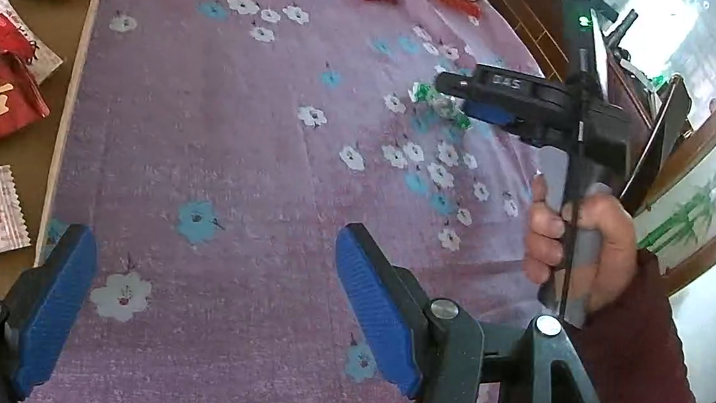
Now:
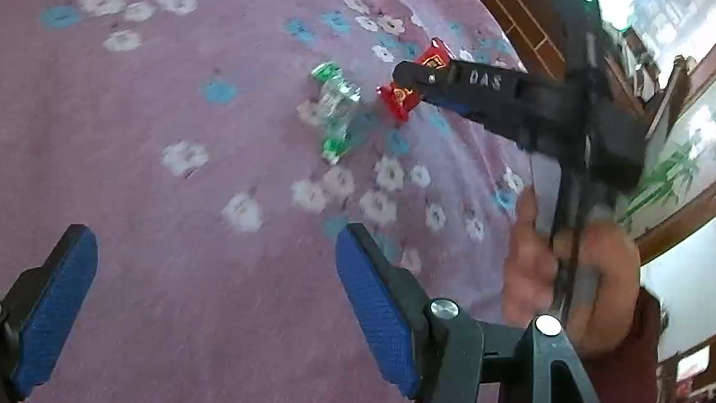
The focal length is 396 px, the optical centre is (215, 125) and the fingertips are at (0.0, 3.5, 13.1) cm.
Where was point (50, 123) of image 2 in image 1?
[215, 81]
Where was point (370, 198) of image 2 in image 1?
[434, 168]
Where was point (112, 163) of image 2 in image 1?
[262, 113]
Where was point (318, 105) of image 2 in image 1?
[397, 99]
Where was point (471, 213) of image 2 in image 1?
[508, 195]
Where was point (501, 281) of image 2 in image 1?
[525, 248]
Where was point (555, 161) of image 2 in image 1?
[563, 152]
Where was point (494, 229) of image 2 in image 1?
[525, 212]
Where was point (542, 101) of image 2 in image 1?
[549, 99]
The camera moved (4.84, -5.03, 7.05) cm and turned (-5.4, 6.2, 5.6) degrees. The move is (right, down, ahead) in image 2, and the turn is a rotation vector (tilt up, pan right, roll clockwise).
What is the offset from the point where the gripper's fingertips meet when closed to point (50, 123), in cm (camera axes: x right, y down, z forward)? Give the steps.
Match in image 1: (215, 81)
Lens distortion: too large to triangulate
Depth by eye ~ 17.7 cm
Right of the camera ~ -7.9 cm
Down from the camera ~ -0.1 cm
Offset = (right, down, depth) - fingertips = (-7.9, -0.1, 17.7) - (0.0, 3.5, 13.1) = (-7.9, -3.6, 4.6) cm
Is that point where the fingertips would close? no
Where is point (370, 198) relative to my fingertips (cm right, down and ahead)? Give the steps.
Match in image 1: (434, 168)
Lens distortion: large, but it mostly cancels out here
Without the rotation = (434, 168) rotated by (5.4, -6.2, -5.6) degrees = (382, 111)
Shift in y = 111 - 198 = -87 px
Pixels from centre = 111 - 125 = -14 px
Depth = (focal length * move down - pixels from centre * move ahead) / shift = (396 * (-5.03) - (-14) * 7.05) / (-87) = (-1991.88 - (-98.7)) / (-87) = -1893.18 / (-87) = 21.8 cm
Right of the camera ~ 9.0 cm
Down from the camera ~ 4.3 cm
Offset = (right, down, depth) - fingertips = (9.0, 4.3, 21.8) - (0.0, 3.5, 13.1) = (9.0, 0.8, 8.7) cm
Is that point where the fingertips would close? no
